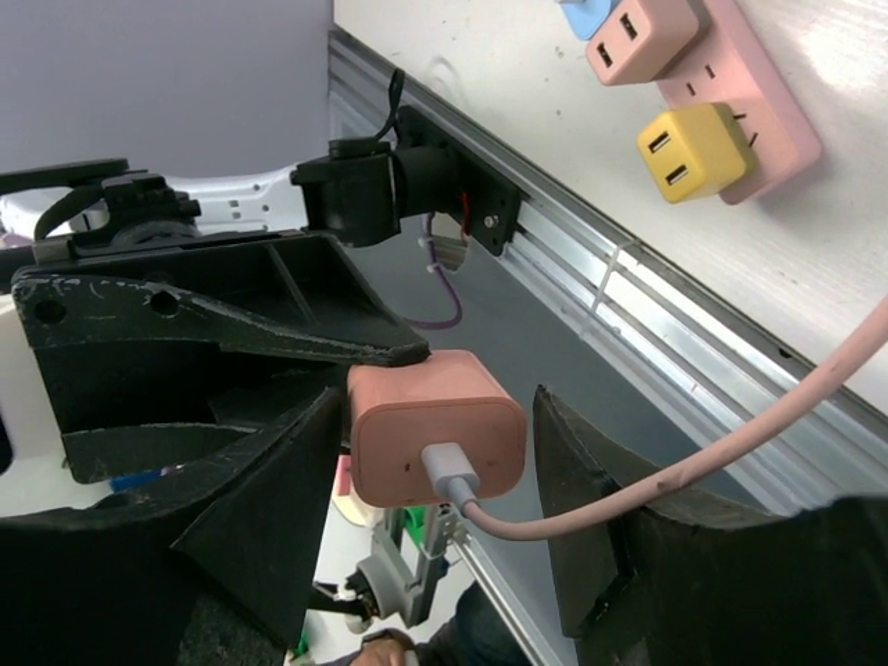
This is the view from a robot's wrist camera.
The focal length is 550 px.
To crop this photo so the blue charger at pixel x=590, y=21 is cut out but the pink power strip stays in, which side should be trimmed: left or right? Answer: left
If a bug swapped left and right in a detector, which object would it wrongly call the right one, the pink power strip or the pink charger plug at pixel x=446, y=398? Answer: the pink charger plug
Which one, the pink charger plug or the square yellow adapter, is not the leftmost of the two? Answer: the square yellow adapter
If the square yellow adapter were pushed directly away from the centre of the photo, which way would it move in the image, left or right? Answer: right
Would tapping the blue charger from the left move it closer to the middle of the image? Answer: no
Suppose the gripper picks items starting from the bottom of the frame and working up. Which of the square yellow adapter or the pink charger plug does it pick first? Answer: the pink charger plug
